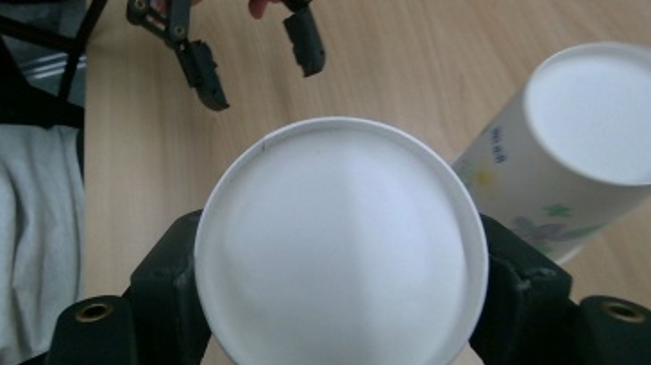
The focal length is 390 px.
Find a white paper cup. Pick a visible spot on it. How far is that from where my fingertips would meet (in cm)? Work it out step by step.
Where the fingertips would meet: at (330, 237), depth ≈ 11.2 cm
White paper cup: at (573, 154), depth ≈ 12.3 cm
Forward = object depth - fingertip depth = 12.3 - 11.2 = 1.1 cm
Right of the fingertips ≈ 7.9 cm
Down from the fingertips ≈ -2.6 cm
Straight-line distance = sqrt(forward^2 + right^2 + down^2) = sqrt(1.1^2 + 7.9^2 + (-2.6)^2) = 8.4 cm
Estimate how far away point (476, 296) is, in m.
0.073
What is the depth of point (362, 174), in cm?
8.0
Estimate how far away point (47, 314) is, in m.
0.316
